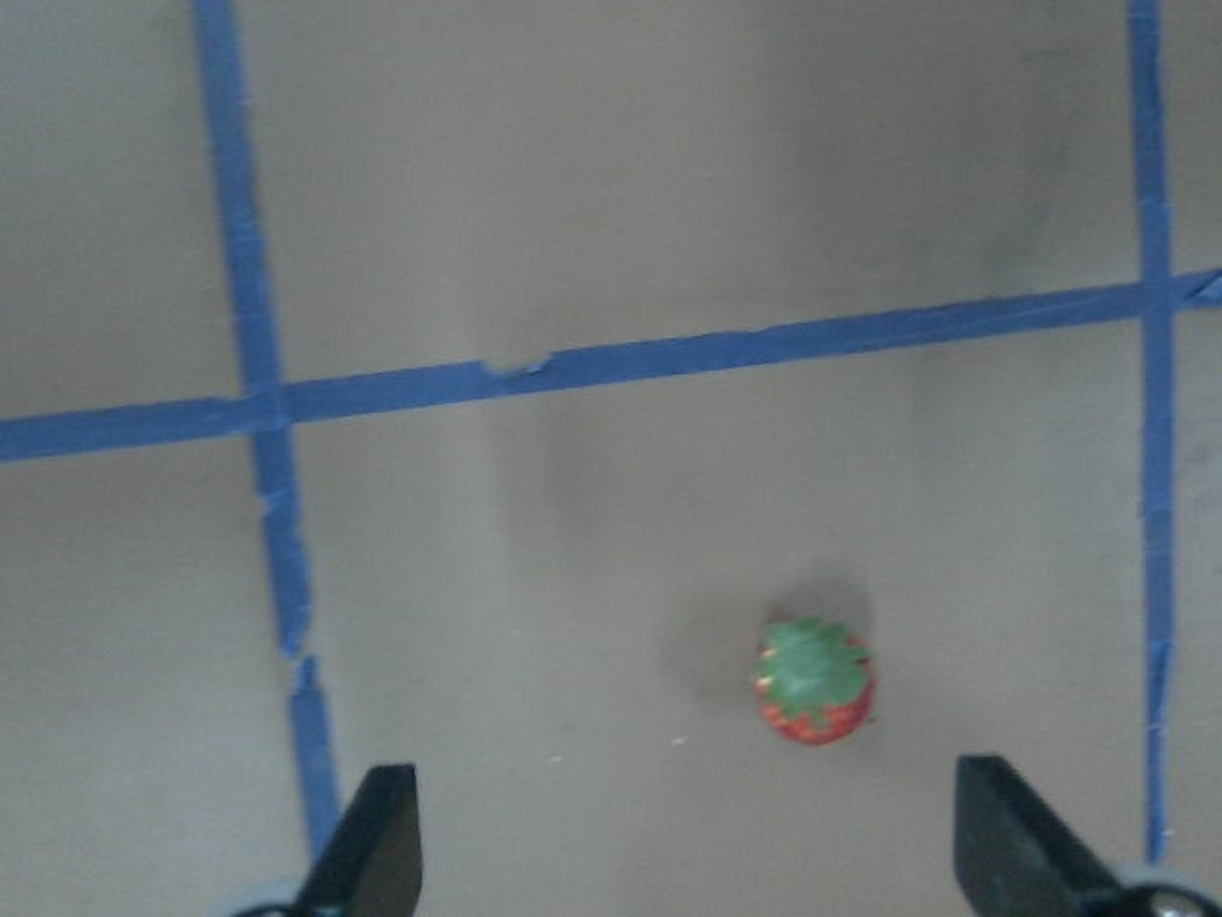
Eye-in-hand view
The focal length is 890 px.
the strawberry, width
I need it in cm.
approx. 2.9 centimetres
